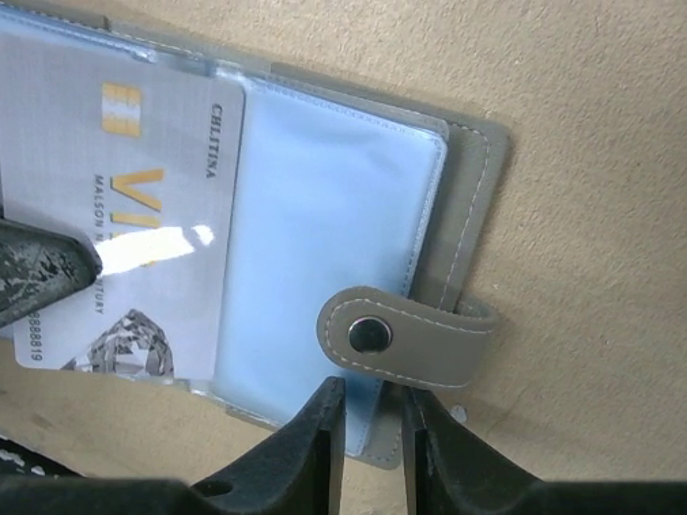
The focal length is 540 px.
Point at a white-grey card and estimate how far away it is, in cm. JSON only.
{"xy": [119, 148], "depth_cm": 13.0}
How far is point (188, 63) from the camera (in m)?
0.125
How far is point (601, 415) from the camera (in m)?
0.143
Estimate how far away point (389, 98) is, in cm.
12.5
